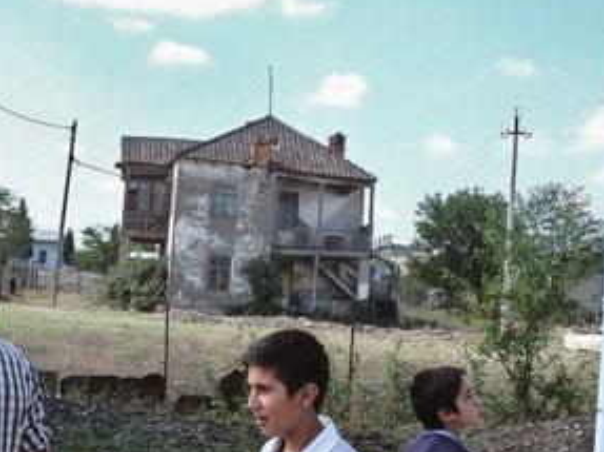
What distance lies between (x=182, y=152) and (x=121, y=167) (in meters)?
3.69

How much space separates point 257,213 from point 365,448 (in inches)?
1446

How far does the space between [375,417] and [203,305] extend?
34480mm

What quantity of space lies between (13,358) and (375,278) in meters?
48.4

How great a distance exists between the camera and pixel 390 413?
1174 cm

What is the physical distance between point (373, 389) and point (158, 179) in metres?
40.5

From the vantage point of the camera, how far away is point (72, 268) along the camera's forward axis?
7397cm

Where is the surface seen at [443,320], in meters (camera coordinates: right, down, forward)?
(5.87, 3.94, 44.83)

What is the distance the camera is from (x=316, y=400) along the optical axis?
253cm

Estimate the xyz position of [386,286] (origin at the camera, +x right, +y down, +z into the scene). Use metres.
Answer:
(3.93, 2.84, 50.40)

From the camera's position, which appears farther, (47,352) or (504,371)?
(47,352)

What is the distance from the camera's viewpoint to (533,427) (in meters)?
10.1

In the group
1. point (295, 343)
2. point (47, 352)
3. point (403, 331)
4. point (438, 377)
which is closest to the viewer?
point (295, 343)

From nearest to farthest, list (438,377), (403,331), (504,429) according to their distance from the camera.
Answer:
1. (438,377)
2. (504,429)
3. (403,331)

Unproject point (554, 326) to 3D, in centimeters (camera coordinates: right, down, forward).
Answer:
(263, 105, 1113)

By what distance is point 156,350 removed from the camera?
22084 mm

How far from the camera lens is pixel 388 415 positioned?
11.7 meters

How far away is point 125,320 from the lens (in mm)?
33790

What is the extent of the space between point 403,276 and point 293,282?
1375cm

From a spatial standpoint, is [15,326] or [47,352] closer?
[47,352]

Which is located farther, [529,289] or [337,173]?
[337,173]

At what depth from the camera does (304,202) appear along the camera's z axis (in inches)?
1924

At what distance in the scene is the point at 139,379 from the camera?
40.0 feet
